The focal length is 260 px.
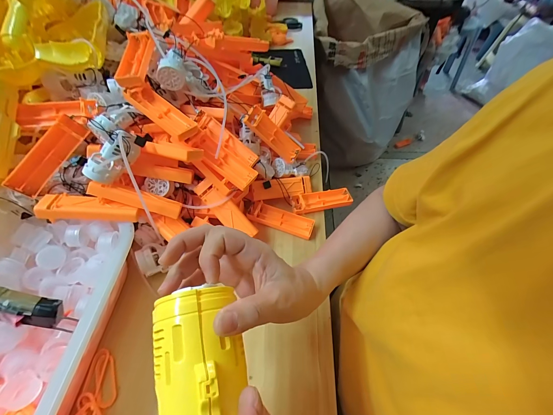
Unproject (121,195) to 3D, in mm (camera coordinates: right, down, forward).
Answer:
(-195, -15, 330)

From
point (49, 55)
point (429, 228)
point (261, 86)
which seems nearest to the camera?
point (429, 228)

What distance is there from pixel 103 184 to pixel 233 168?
0.525 ft

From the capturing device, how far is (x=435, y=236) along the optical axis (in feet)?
0.73

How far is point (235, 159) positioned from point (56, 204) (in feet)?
0.72

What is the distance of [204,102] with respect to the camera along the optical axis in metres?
0.40

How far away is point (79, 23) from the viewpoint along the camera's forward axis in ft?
1.32

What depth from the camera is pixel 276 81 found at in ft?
1.62

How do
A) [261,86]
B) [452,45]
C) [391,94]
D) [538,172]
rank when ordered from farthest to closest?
[452,45]
[391,94]
[261,86]
[538,172]

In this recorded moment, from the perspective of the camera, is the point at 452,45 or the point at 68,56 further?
the point at 452,45

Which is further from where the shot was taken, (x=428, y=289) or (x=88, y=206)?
(x=88, y=206)

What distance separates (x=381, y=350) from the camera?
238mm

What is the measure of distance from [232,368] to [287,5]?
1504mm

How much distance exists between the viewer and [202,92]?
0.39 m

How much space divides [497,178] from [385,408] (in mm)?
211

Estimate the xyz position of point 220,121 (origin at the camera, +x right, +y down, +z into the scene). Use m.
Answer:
(-0.084, -0.128, 0.390)

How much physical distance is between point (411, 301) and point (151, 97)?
1.314 feet

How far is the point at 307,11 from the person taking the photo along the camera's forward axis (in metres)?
1.33

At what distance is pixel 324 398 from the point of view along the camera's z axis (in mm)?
309

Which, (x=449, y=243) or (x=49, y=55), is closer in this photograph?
(x=449, y=243)

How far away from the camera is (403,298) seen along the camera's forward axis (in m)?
0.22

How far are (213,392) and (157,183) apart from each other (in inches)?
11.42

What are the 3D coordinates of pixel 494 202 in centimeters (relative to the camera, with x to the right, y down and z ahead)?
(15.5, -0.4, 18.6)
